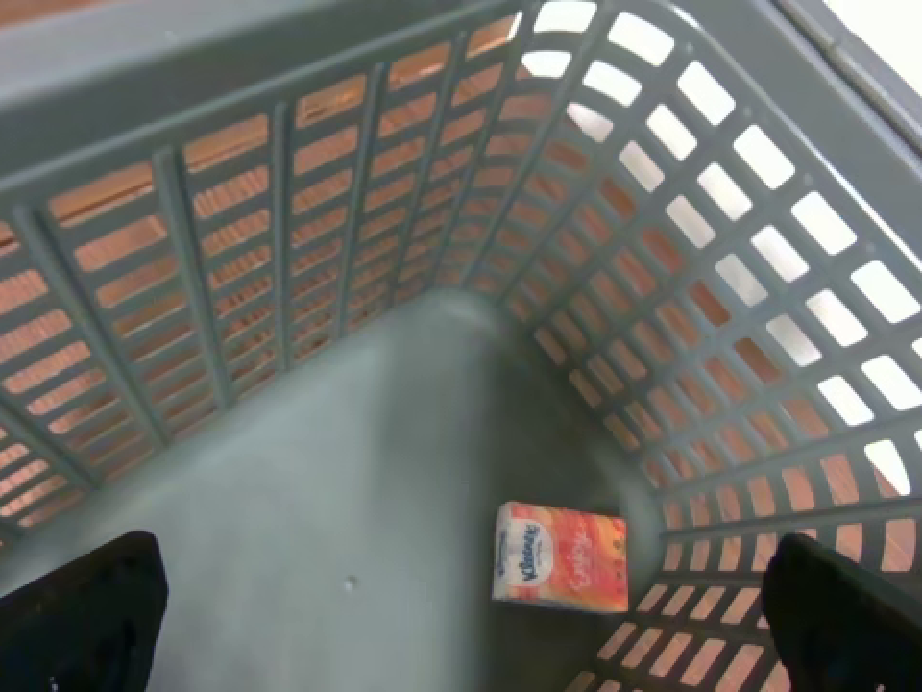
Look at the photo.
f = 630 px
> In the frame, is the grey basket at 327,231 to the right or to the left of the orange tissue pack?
Left
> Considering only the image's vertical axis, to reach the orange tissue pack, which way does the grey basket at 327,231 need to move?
Down
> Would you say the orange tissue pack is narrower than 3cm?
No
